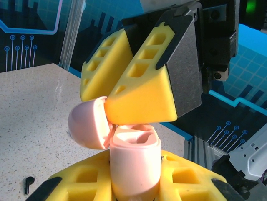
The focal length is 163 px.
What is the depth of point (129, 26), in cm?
13.1
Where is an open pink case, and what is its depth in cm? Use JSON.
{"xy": [134, 153], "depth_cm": 5.9}
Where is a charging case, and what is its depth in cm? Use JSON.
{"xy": [135, 168], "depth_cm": 5.9}
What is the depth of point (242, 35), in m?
0.559
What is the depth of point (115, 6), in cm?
67.3
